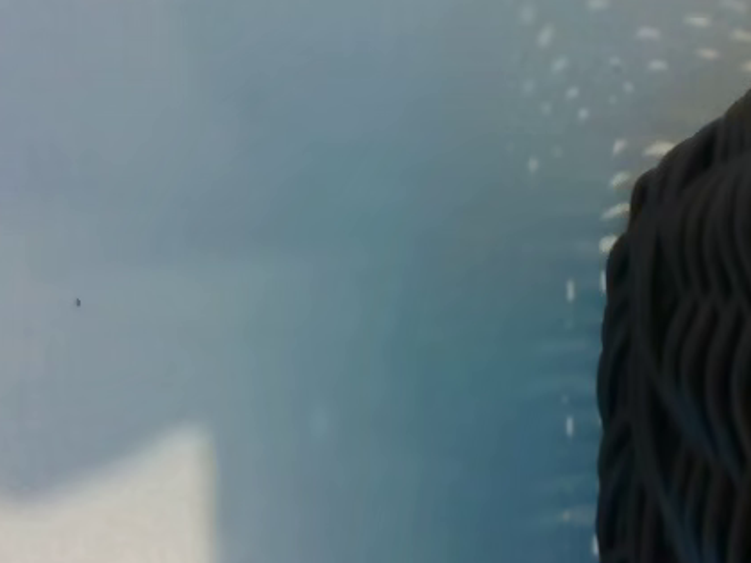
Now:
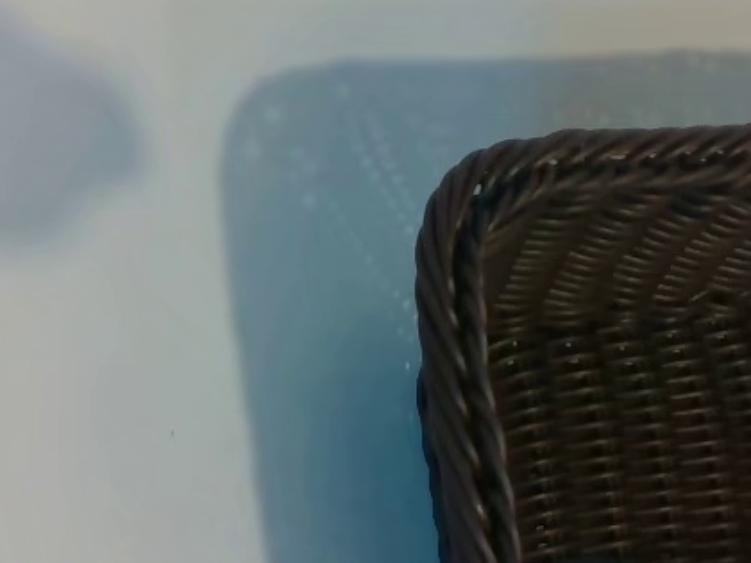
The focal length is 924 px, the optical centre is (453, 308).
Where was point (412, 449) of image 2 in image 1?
[557, 372]
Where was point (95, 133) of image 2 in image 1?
out of view
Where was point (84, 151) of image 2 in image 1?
out of view
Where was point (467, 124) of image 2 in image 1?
out of view
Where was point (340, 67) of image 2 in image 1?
out of view
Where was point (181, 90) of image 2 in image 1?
out of view
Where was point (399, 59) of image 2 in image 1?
out of view
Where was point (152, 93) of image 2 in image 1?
out of view
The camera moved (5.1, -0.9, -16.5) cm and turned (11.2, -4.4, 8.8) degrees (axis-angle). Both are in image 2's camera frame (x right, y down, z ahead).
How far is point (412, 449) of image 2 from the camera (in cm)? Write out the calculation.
Match in image 1: (557, 372)
Lens distortion: small
With the camera's turn undone = (557, 372) rotated by (-11.2, 4.4, -8.8) degrees = (657, 536)
Parallax in x = 657 - 412 = 245 px
Pixels from centre = 657 - 453 = 204 px
Depth = (focal length * move right - pixels from centre * move ahead) / parallax = (924 * 5.1 - 204 * (-16.5)) / 245 = (4712.4 - (-3366)) / 245 = 8078.4 / 245 = 33.0 cm
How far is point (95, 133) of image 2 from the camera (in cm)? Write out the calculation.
Match in image 1: out of view, so can't triangulate
Estimated depth ≈ 30.6 cm
